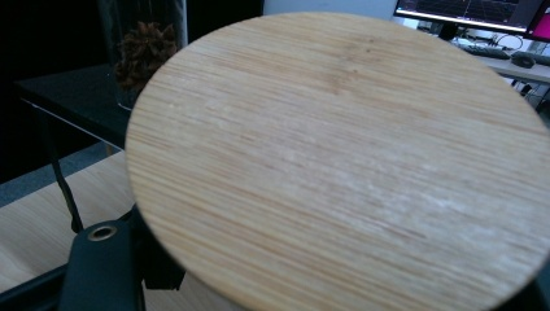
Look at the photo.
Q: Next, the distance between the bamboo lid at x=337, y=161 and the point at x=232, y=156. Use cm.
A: about 2.4 cm
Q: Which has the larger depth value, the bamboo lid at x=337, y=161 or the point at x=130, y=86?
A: the point at x=130, y=86
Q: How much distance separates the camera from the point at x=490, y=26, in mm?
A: about 1586 mm
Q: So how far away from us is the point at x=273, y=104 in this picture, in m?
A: about 0.074 m
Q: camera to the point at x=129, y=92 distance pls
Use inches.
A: about 8.1 in
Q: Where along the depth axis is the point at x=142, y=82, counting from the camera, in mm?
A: about 203 mm
